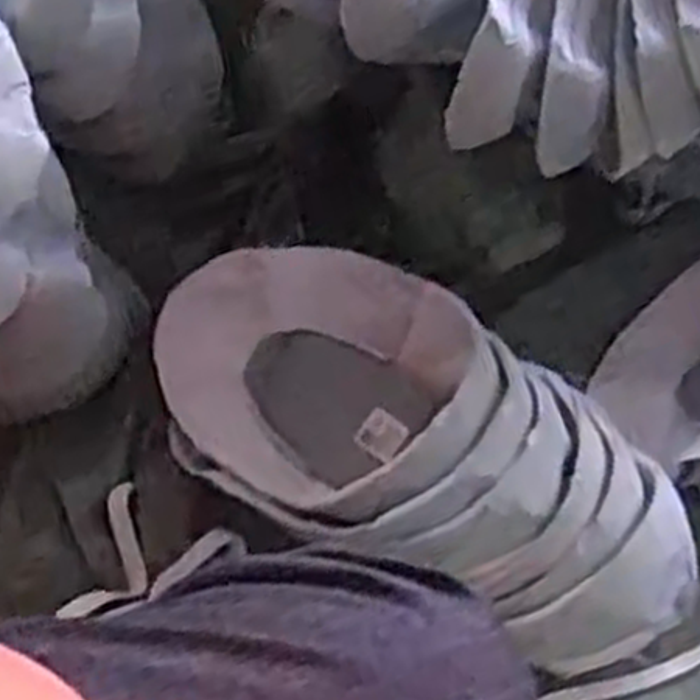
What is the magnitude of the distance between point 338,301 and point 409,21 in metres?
0.21

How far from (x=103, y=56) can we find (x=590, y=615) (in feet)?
1.47

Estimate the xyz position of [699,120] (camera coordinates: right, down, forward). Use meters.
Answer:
(0.200, -0.131, 0.695)

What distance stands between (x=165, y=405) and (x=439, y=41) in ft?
0.99

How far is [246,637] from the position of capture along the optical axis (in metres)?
0.37

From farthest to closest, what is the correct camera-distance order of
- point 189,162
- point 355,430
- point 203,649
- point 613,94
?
point 189,162, point 355,430, point 613,94, point 203,649

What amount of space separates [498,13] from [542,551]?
307mm

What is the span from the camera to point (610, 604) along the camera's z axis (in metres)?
0.72

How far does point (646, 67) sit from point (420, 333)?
220mm

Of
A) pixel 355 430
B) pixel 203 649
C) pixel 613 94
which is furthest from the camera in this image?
pixel 355 430

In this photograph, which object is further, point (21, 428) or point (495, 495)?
point (21, 428)

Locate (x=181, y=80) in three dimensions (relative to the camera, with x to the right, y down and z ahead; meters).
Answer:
(-0.115, -0.184, 0.828)

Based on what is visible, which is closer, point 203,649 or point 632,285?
point 203,649

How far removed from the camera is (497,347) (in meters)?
0.73

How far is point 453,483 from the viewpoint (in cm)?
69.0

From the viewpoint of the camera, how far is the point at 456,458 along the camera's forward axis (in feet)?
2.27

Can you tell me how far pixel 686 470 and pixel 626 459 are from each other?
0.09 metres

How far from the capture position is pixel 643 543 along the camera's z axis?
2.400 feet

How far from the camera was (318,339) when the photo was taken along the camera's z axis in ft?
2.61

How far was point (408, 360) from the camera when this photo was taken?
2.574 feet

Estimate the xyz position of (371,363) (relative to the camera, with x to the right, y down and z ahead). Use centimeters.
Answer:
(1.3, 0.8, 77.6)

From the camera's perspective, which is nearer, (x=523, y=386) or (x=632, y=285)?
(x=523, y=386)

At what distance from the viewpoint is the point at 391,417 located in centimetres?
76.0
